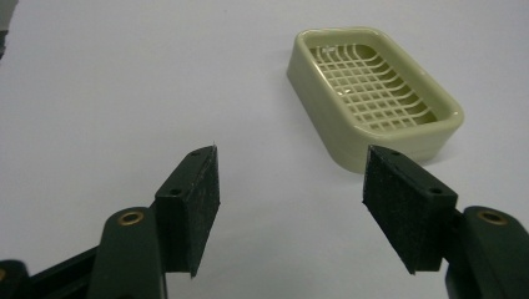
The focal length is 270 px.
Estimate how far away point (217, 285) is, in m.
0.127
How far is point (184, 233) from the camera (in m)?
0.069
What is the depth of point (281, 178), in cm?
16.7
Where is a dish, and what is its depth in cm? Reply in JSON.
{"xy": [374, 94], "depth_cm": 20.2}
